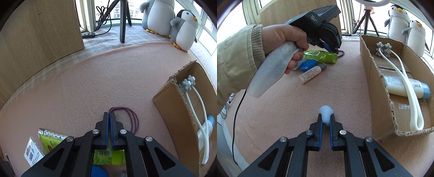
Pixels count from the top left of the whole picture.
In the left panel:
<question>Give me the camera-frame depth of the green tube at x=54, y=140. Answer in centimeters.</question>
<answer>8.7</answer>
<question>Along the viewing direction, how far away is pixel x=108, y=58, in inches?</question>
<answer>7.1</answer>
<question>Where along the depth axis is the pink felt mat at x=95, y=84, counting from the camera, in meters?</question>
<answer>0.151</answer>
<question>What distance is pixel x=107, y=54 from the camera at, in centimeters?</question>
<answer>18.7</answer>
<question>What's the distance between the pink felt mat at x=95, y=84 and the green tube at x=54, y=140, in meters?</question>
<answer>0.118</answer>
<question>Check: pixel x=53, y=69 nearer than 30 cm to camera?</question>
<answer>Yes</answer>
